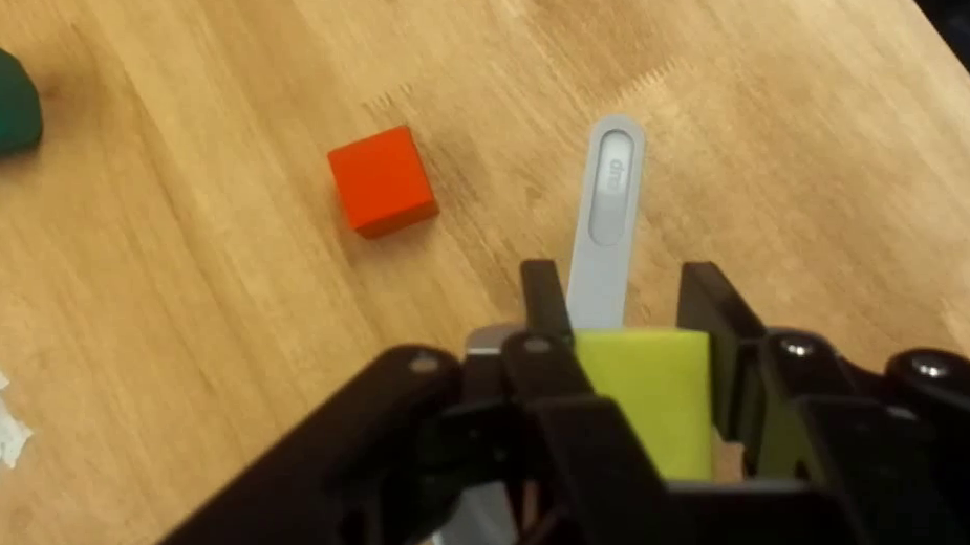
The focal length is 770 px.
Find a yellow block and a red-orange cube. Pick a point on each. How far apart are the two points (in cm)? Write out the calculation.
Yellow block: pixel (646, 364), depth ~ 14.6 cm
Red-orange cube: pixel (385, 191), depth ~ 28.8 cm
Offset in the image plane ~ 7.7 cm
Depth offset = 28.8 - 14.6 = 14.2 cm
Total distance = sqrt(offset in the image plane**2 + depth offset**2) = sqrt(7.7**2 + 14.2**2) = 16.2 cm
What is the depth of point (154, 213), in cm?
31.8
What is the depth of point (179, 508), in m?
0.30
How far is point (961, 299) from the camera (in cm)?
30.6
